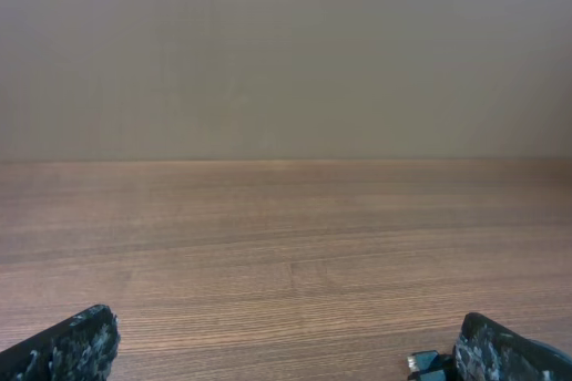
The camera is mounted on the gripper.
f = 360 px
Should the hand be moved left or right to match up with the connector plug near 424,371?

right

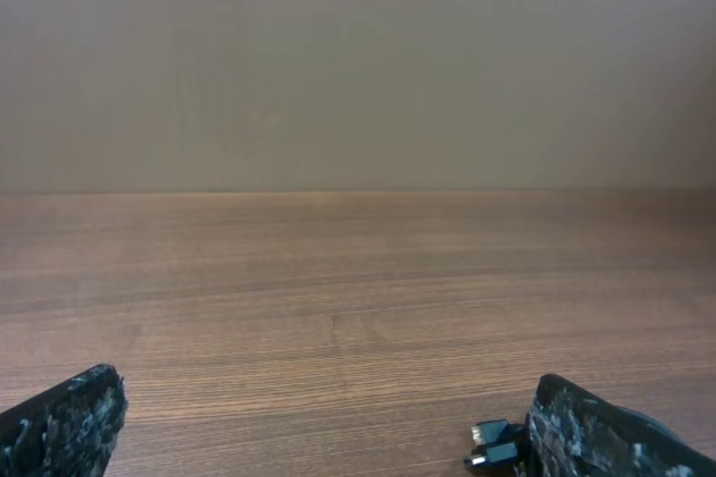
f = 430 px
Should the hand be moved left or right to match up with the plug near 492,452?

right

